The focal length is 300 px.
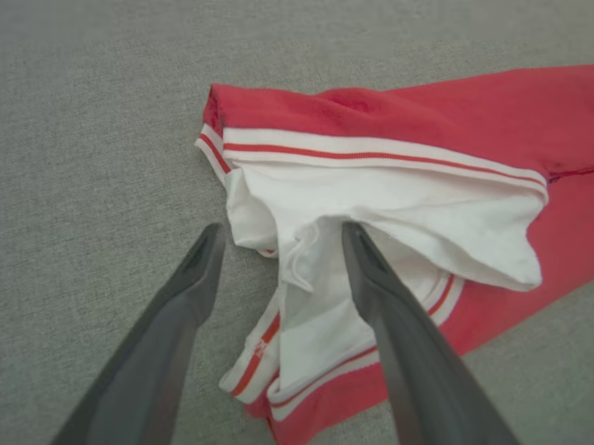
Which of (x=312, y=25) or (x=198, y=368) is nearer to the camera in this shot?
(x=198, y=368)

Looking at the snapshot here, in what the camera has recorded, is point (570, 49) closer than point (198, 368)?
No

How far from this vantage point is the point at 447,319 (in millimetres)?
149

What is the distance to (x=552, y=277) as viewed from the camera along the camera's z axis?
0.170m

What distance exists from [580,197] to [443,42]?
0.457ft

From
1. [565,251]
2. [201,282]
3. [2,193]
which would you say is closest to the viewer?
[201,282]

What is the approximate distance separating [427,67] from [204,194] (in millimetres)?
178

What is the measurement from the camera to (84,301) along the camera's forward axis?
0.130 metres

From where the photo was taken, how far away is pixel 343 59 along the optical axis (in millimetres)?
204

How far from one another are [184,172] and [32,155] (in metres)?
0.085

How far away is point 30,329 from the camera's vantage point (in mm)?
123

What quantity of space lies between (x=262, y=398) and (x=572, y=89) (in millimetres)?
280

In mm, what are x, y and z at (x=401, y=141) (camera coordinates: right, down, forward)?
(57, -44, 167)

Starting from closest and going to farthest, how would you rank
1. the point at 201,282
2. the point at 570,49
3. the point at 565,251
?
the point at 201,282 → the point at 565,251 → the point at 570,49

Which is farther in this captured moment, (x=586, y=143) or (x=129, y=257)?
(x=586, y=143)

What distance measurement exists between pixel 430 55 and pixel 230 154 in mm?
170

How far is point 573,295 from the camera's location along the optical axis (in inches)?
6.84

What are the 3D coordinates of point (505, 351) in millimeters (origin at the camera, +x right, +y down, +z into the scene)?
(104, 65, 157)

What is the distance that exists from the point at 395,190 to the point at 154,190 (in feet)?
0.405

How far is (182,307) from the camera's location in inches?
2.79

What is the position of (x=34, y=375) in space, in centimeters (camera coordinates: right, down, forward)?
(-11.2, 6.6, 11.8)

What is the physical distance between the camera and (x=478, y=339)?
0.155 metres

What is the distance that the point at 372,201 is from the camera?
14.7 cm
